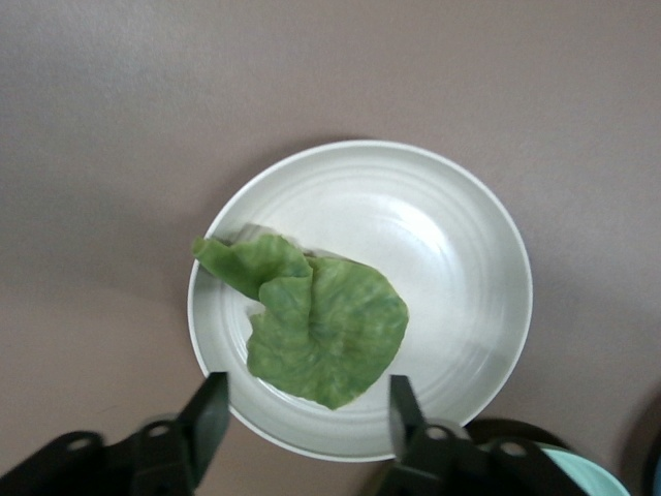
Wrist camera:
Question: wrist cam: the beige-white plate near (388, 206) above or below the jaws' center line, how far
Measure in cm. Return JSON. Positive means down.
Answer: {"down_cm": -8.3}

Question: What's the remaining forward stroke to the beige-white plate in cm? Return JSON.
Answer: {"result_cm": 7.7}

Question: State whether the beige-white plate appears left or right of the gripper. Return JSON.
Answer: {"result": "right"}

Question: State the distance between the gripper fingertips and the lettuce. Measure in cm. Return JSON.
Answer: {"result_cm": 7.9}

